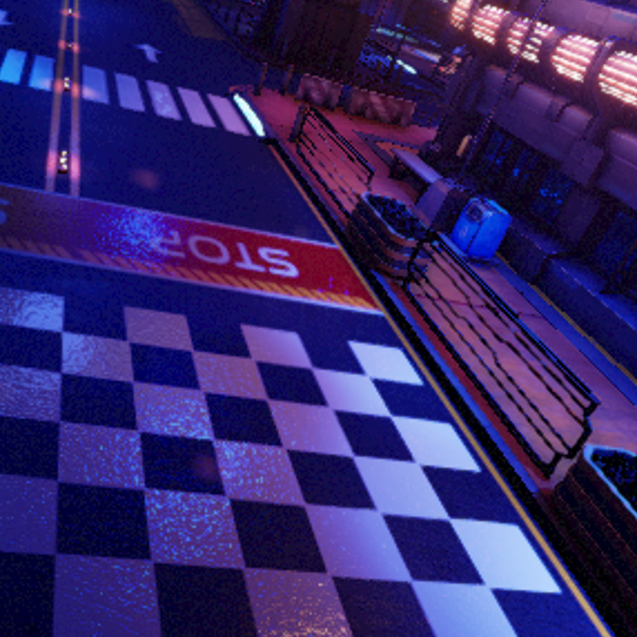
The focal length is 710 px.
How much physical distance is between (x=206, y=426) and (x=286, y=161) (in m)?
12.0

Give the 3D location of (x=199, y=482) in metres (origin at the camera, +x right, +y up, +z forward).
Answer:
(-1.34, -1.78, 7.70)

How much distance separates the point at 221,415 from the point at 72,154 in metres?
8.53

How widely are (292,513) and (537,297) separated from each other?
9.51 metres

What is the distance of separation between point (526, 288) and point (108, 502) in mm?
11328

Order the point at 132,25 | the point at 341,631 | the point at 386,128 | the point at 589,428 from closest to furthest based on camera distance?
the point at 341,631
the point at 589,428
the point at 386,128
the point at 132,25

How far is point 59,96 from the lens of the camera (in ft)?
58.5

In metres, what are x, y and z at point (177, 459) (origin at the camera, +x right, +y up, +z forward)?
(-1.62, -1.58, 7.86)

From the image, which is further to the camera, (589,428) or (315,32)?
(315,32)

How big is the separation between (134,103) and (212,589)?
16127 mm

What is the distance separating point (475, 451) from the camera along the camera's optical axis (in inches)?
406

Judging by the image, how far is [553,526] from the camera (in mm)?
9174

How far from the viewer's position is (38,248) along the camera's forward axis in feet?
35.2

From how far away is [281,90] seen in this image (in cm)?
2551

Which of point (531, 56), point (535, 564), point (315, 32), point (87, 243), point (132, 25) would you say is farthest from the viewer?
point (315, 32)

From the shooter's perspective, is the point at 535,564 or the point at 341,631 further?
the point at 535,564

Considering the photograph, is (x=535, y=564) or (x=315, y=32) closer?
(x=535, y=564)

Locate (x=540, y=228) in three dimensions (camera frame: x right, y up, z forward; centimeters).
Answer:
(475, 206, 1738)

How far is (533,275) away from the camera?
16.3 metres

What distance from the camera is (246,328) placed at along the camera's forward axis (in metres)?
10.9

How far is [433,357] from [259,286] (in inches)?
120

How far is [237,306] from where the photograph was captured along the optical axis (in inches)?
449

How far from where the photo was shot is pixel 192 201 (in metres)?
14.6
